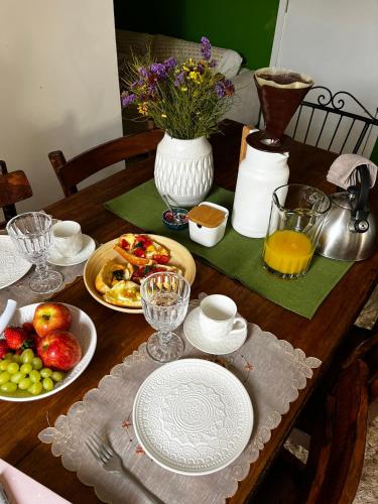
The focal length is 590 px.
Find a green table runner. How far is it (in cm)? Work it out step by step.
Location: (234, 252)
Edges: (115, 198), (327, 294)
Apparent size = sqrt((327 - 115)**2 + (294 - 198)**2) = 233 px
Physical size ~ 50.2 cm
Depth = focal length * physical size / apparent size = 590 * 50.2 / 233 = 127.1 cm
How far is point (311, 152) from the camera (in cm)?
172.5
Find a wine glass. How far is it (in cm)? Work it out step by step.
Location: (164, 312)
Edges: (164, 271), (165, 361)
Apparent size = sqrt((165 - 164)**2 + (361 - 271)**2) = 90 px
Physical size ~ 16.4 cm
Depth = focal length * physical size / apparent size = 590 * 16.4 / 90 = 107.5 cm
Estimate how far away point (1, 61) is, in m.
1.66
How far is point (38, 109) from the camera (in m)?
1.83
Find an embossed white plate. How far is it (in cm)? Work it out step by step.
Location: (193, 416)
Edges: (135, 398), (250, 435)
Apparent size = sqrt((250 - 135)**2 + (435 - 398)**2) = 121 px
Physical size ~ 20.1 cm
Depth = focal length * physical size / apparent size = 590 * 20.1 / 121 = 98.0 cm
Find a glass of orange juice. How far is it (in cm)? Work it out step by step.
Location: (293, 229)
Edges: (280, 277), (305, 185)
Apparent size = sqrt((305 - 280)**2 + (277 - 185)**2) = 95 px
Physical size ~ 20.1 cm
Depth = focal length * physical size / apparent size = 590 * 20.1 / 95 = 124.8 cm
